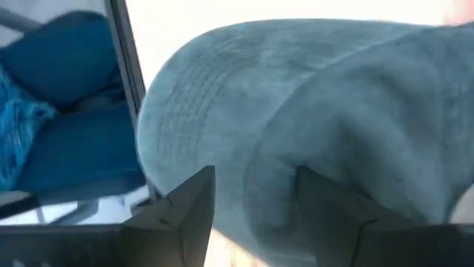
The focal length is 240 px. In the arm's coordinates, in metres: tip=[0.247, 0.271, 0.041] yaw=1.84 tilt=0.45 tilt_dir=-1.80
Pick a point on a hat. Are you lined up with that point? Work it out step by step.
Hat: at (336, 96)
Going straight down, the gripper lands at: (283, 152)
Gap right in the picture ≈ 0.030 m
Gap up in the picture ≈ 0.035 m
Picture right, in the arm's axes = (cos(yaw), sin(yaw)) = (cos(1.84), sin(1.84)) = (-0.266, 0.964)
Picture up, in the arm's axes = (-sin(yaw), cos(yaw)) = (-0.964, -0.266)
Move = gap right × picture right + gap up × picture up = 0.030 × (-0.266, 0.964) + 0.035 × (-0.964, -0.266) = (-0.042, 0.020) m
Target = tip + move = (0.247, 0.271) + (-0.042, 0.020) = (0.205, 0.291) m
Length of the move = √((-0.042)² + 0.020²) = 0.047 m
Lined up (within 0.02 m)? 0.047 ≥ 0.02, so no
